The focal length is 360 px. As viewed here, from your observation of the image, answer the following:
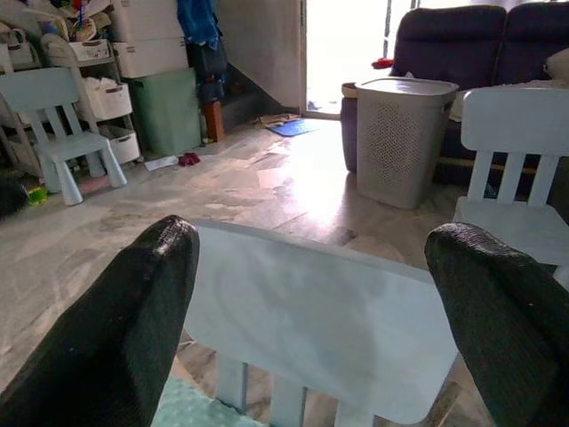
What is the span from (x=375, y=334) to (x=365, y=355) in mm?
32

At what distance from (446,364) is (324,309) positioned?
0.14 meters

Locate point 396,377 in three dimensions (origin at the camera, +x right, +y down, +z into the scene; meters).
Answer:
(0.123, 0.184, 0.399)

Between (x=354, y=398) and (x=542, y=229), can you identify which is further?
(x=542, y=229)

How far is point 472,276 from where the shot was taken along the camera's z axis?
0.08m

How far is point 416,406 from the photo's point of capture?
1.307ft

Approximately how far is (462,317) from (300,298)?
351mm

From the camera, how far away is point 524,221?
1.09 metres

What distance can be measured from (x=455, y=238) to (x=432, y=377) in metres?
0.35

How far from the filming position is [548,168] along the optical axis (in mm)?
1108

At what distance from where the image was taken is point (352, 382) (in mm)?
429

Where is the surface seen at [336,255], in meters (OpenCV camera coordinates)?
(0.056, 0.049, 0.394)

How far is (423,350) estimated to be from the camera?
1.234ft

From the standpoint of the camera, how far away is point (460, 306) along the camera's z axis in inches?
3.43

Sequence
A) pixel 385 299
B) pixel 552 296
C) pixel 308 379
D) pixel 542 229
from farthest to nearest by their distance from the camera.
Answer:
pixel 542 229
pixel 308 379
pixel 385 299
pixel 552 296

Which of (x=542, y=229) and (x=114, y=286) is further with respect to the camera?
(x=542, y=229)

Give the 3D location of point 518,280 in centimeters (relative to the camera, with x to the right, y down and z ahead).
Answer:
(4.5, 1.3, 6.9)

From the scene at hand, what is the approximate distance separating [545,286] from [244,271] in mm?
401

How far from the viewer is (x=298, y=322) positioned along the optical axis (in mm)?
438

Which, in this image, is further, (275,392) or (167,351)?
(275,392)

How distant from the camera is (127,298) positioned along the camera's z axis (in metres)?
0.06

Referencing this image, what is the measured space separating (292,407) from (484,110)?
3.333 ft

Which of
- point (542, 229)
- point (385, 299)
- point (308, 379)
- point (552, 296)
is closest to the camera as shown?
point (552, 296)
